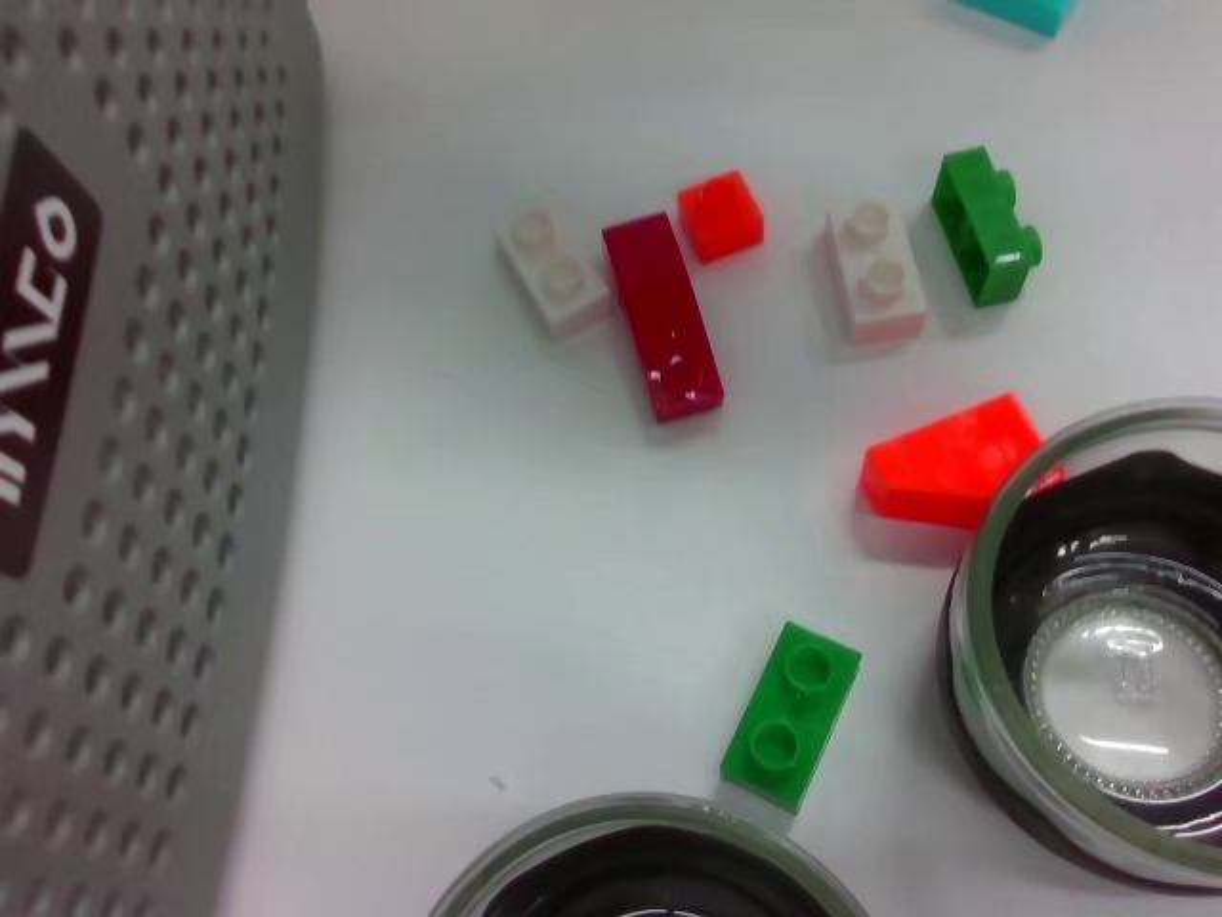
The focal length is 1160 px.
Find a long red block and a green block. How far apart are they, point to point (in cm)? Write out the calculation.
Long red block: pixel (940, 476), depth ~ 22.6 cm
Green block: pixel (783, 736), depth ~ 21.1 cm
Difference across the image ~ 5.7 cm
Depth difference = 22.6 - 21.1 = 1.5 cm
Distance = sqrt(difference across the image**2 + depth difference**2) = sqrt(5.7**2 + 1.5**2) = 5.9 cm
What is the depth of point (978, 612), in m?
0.180
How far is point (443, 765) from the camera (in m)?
0.227
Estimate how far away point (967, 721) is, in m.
0.198
